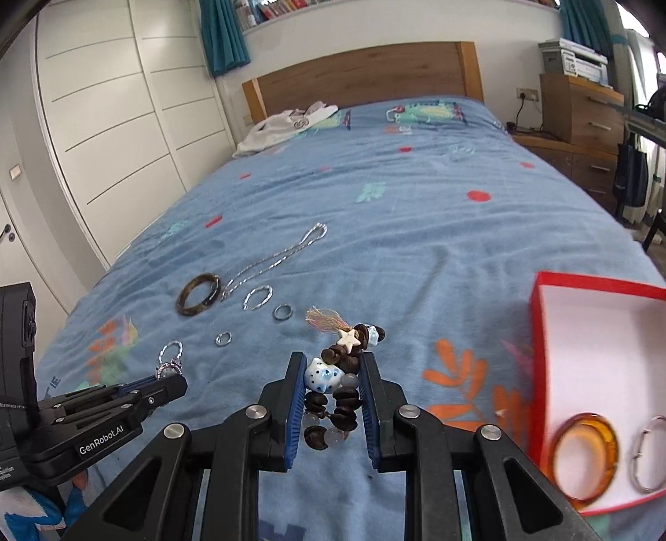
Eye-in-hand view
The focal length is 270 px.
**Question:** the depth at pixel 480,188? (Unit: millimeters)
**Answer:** 439 mm

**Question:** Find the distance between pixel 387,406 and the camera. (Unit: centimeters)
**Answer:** 8 cm

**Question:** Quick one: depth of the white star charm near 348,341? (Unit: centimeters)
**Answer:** 12 cm

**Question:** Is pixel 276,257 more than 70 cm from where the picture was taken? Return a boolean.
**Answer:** false

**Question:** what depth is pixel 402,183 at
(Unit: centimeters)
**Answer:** 52 cm

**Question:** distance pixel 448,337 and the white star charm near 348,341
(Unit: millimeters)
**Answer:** 137 mm

